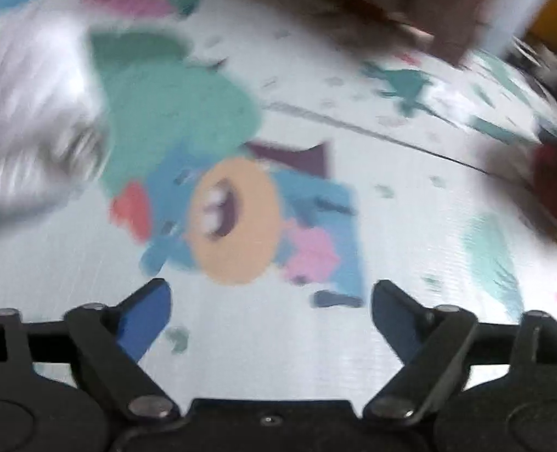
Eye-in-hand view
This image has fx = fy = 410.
- Point (367, 384) vs point (6, 124), which is nearer the lens?
- Point (6, 124).
- Depth reading at point (341, 26)? A rough figure will do.
- 843 mm.
- how far apart point (14, 35) and point (221, 225)
A rough figure will do.
- 280 mm.
